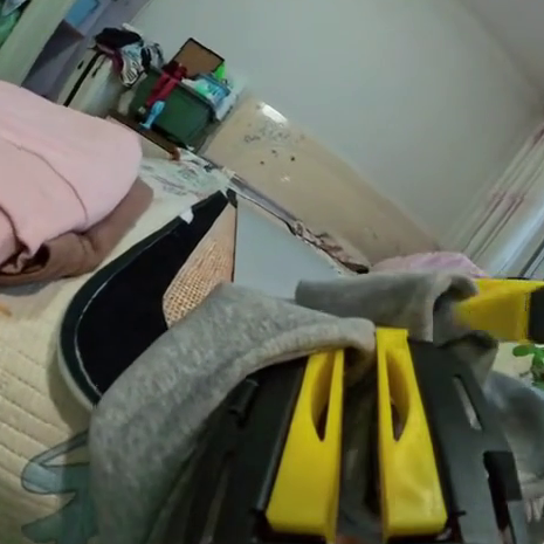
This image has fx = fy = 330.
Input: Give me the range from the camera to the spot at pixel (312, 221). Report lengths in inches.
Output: 137.6 in
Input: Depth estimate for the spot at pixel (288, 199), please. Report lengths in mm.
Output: 3442 mm
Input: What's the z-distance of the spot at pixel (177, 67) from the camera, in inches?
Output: 106.7 in
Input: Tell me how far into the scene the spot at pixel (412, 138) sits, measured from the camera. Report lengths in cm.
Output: 345.2 cm
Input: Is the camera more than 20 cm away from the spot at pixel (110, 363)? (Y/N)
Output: Y
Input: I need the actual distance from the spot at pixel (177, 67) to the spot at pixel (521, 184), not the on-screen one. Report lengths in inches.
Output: 142.7 in
